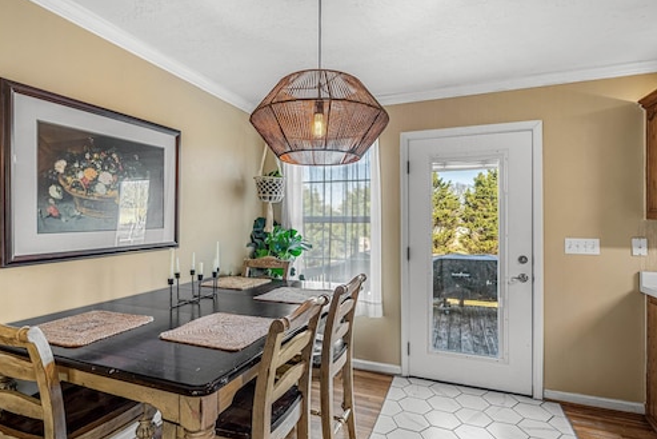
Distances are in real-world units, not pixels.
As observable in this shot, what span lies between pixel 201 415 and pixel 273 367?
0.29 metres

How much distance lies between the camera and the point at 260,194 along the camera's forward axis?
11.2 feet

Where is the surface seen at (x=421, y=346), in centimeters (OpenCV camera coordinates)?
(80, 109, 333)

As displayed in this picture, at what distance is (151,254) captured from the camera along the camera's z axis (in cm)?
251

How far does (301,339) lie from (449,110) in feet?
8.10

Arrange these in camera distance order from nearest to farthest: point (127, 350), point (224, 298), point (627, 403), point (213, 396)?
point (213, 396) < point (127, 350) < point (224, 298) < point (627, 403)

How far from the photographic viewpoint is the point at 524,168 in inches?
120

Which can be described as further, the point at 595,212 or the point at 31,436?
the point at 595,212

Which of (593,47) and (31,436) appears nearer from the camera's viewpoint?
(31,436)

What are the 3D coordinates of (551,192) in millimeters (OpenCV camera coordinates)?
(1701, -205, 2990)

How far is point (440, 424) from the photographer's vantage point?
2589 millimetres

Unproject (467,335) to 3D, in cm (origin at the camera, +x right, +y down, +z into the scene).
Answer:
(114, 96, 322)

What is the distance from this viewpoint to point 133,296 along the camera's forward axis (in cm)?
232

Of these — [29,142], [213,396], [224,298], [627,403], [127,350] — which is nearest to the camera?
[213,396]

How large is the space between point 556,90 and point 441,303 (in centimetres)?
189

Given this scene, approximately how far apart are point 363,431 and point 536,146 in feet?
7.99

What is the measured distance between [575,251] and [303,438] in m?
2.42

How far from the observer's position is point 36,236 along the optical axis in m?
1.81

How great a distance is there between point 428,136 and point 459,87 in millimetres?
457

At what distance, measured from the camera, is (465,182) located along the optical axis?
3.21 metres

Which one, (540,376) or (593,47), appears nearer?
(593,47)

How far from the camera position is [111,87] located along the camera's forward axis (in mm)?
2216

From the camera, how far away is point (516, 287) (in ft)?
10.1
